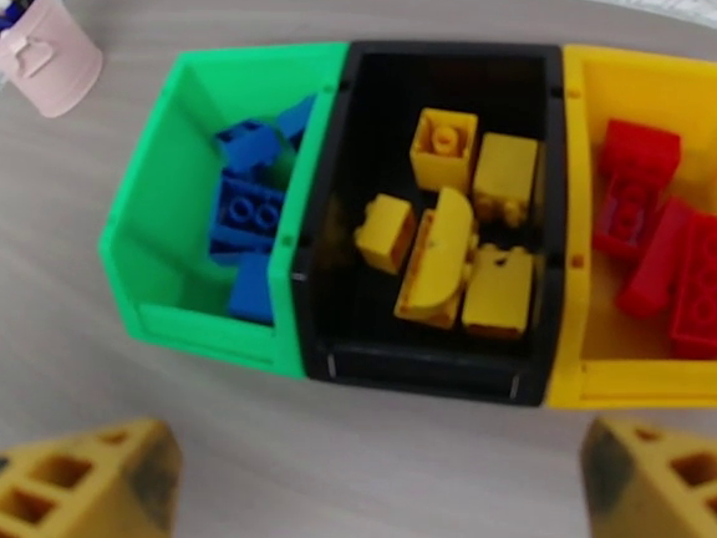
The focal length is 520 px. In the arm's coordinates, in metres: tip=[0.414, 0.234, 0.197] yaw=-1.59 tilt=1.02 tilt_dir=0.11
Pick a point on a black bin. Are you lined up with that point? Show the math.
Black bin: at (438, 365)
Going straight down, the gripper lands at: (463, 462)
Gap right in the picture ≈ -0.008 m
Gap up in the picture ≈ 0.047 m
Picture right, in the arm's axes = (cos(yaw), sin(yaw)) = (cos(-1.59), sin(-1.59)) = (-0.019, -1.000)
Picture up, in the arm's axes = (-sin(yaw), cos(yaw)) = (1.000, -0.019)
Move = gap right · picture right + gap up · picture up = -0.008 · (-0.019, -1.000) + 0.047 · (1.000, -0.019) = (0.047, 0.007) m
Goal = tip + move = (0.414, 0.234) + (0.047, 0.007) = (0.461, 0.241) m
Distance to move = √(0.047² + 0.007²) = 0.048 m
Lined up (within 0.02 m)? 0.048 ≥ 0.02, so no
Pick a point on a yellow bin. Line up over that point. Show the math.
Yellow bin: at (659, 377)
Going straight down, the gripper lands at: (463, 462)
Gap right in the picture ≈ 0.097 m
Gap up in the picture ≈ 0.028 m
Picture right, in the arm's axes = (cos(yaw), sin(yaw)) = (cos(-1.59), sin(-1.59)) = (-0.019, -1.000)
Picture up, in the arm's axes = (-sin(yaw), cos(yaw)) = (1.000, -0.019)
Move = gap right · picture right + gap up · picture up = 0.097 · (-0.019, -1.000) + 0.028 · (1.000, -0.019) = (0.026, -0.098) m
Goal = tip + move = (0.414, 0.234) + (0.026, -0.098) = (0.440, 0.136) m
Distance to move = √(0.026² + (-0.098)²) = 0.101 m
Lined up before moving (within 0.02 m)? 0.101 ≥ 0.02, so no
